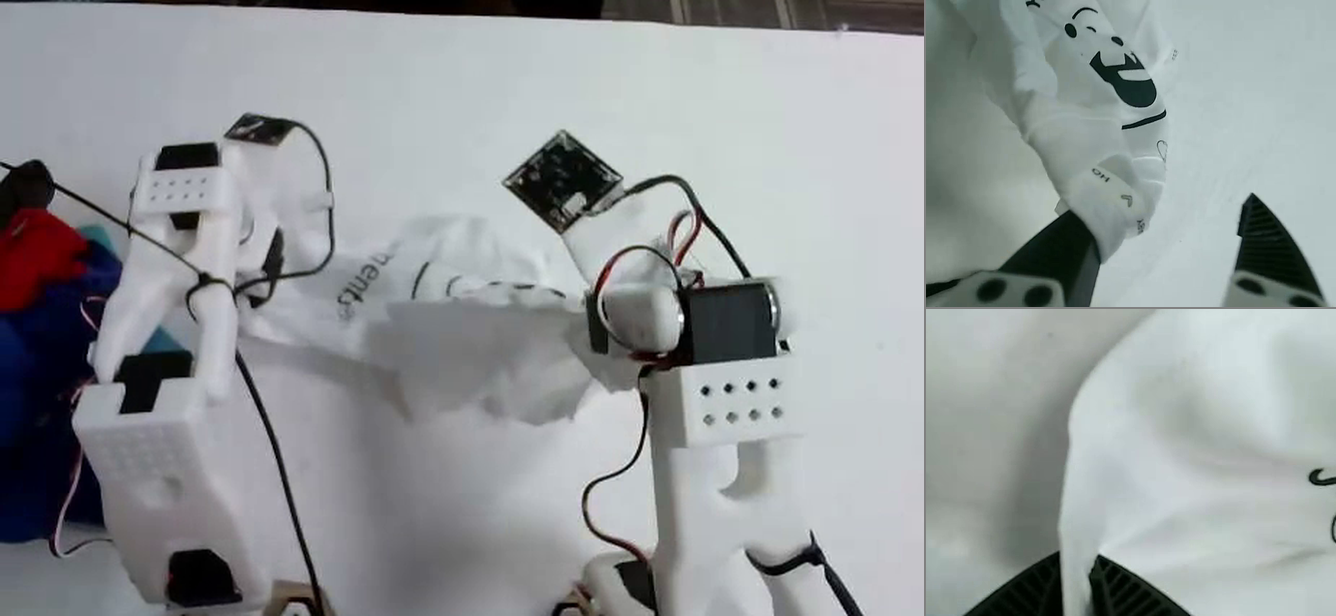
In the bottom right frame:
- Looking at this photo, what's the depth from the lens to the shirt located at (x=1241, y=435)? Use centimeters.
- Roughly 13.1 cm.
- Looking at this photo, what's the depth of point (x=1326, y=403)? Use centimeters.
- Roughly 13.2 cm.
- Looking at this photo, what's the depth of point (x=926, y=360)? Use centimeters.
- Roughly 11.8 cm.
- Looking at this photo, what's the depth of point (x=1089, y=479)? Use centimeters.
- Roughly 12.8 cm.
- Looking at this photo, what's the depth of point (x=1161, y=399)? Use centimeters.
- Roughly 12.5 cm.
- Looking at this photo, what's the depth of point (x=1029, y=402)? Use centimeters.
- Roughly 12.4 cm.
